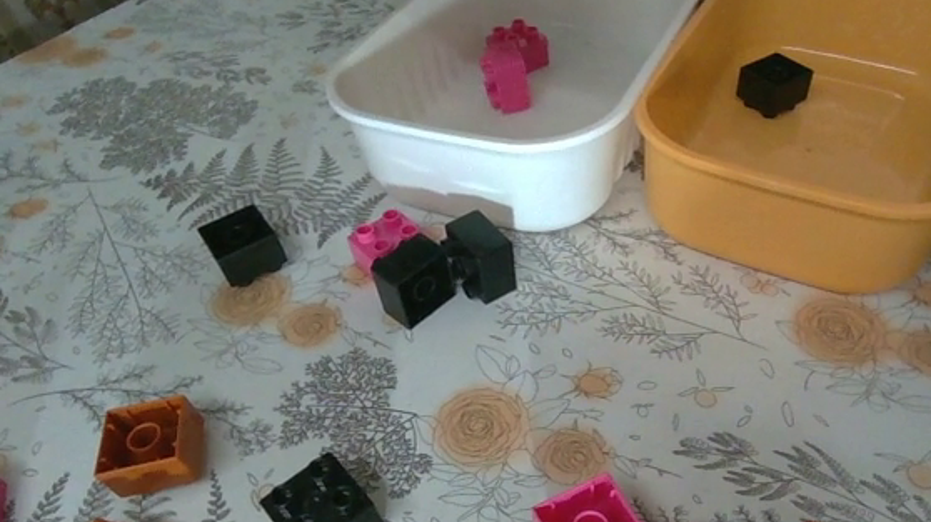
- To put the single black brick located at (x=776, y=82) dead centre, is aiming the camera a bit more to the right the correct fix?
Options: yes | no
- yes
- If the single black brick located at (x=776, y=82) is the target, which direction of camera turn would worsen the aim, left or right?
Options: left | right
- left
